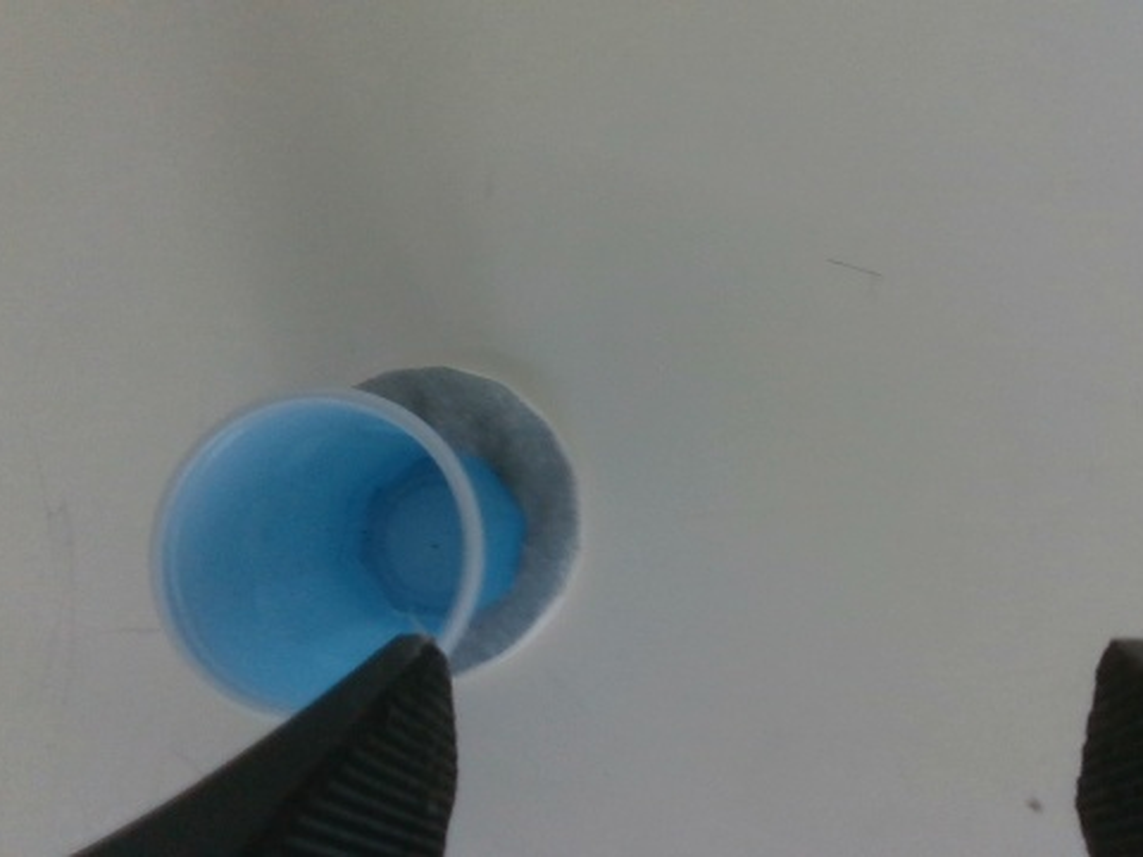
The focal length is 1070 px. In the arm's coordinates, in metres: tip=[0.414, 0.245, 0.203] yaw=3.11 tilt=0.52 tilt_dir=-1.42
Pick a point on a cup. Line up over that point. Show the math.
Cup: at (341, 532)
Where the gripper would land: (798, 657)
Gap right in the picture: about -0.124 m
Gap up in the picture: about 0.033 m
Picture right, in the arm's axes = (cos(yaw), sin(yaw)) = (cos(3.11), sin(3.11)) = (-1.000, 0.032)
Picture up, in the arm's axes = (-sin(yaw), cos(yaw)) = (-0.032, -1.000)
Move = gap right * picture right + gap up * picture up = -0.124 * (-1.000, 0.032) + 0.033 * (-0.032, -1.000) = (0.123, -0.037) m
Goal = tip + move = (0.414, 0.245) + (0.123, -0.037) = (0.537, 0.208) m
Length of the move = sqrt(0.123^2 + (-0.037)^2) = 0.128 m
Lined up before the move (within 0.02 m)? 0.128 >= 0.02, so no
